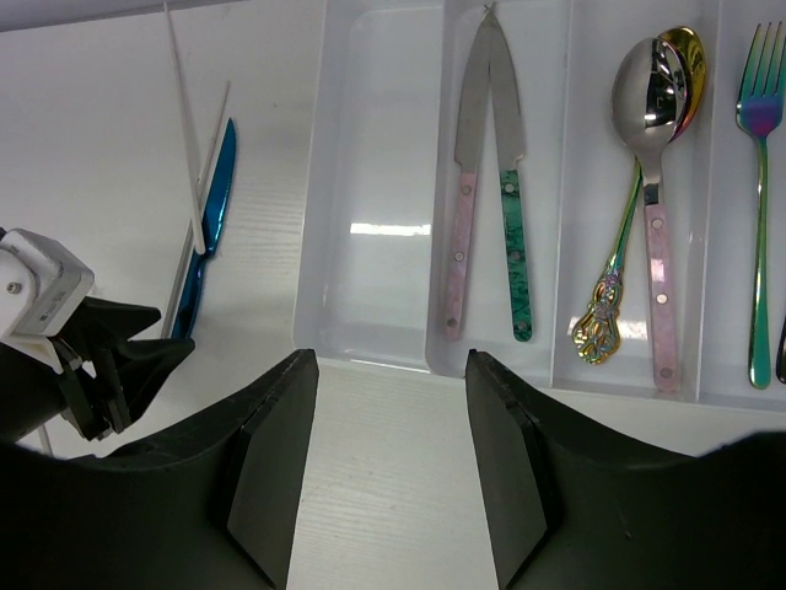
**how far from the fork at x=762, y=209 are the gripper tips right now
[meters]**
approx. 0.272 m

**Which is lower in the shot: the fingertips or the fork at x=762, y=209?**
the fingertips

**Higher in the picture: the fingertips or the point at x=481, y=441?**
the fingertips

